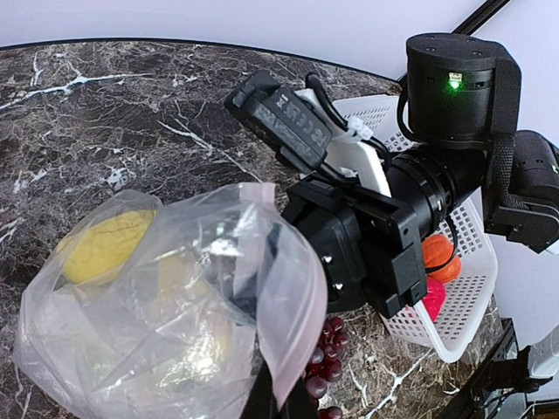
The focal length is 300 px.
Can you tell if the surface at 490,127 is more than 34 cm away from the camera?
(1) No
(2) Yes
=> (1) No
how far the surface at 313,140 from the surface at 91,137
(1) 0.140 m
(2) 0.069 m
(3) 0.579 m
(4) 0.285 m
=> (4) 0.285 m
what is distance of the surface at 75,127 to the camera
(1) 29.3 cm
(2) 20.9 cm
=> (1) 29.3 cm
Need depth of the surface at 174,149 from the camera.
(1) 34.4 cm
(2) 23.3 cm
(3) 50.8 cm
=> (1) 34.4 cm
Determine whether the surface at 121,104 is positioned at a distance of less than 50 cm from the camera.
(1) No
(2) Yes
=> (2) Yes
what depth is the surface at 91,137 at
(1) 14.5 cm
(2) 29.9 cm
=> (2) 29.9 cm
